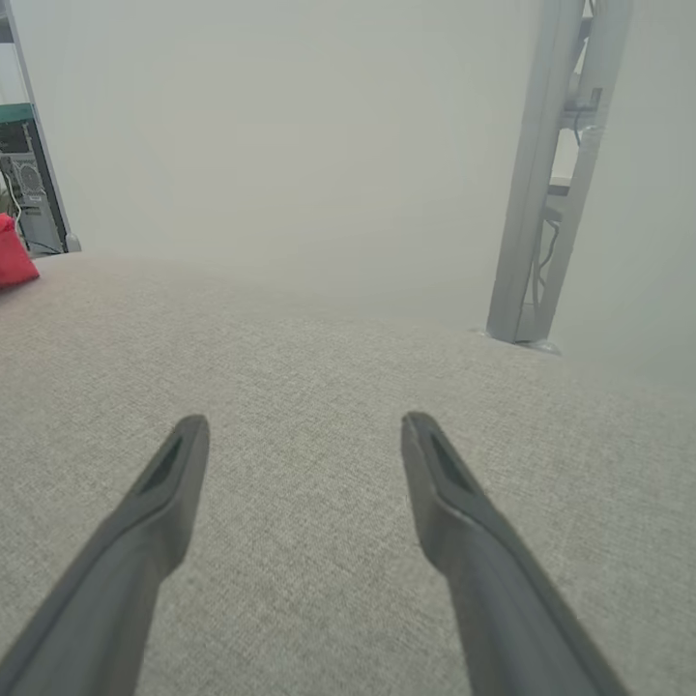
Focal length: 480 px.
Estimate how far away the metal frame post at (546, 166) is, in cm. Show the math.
Real size ≈ 7.5 cm
Opposite edges: (515, 161), (592, 175)
Size in pixels = √((592 - 515)² + (175 - 161)²) = 78 px
Distance = focal length · real size / size in pixels = 480 · 7.5 / 78 = 46.2 cm
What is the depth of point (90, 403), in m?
0.240
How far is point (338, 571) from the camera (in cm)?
15.0
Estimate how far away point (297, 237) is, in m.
0.708
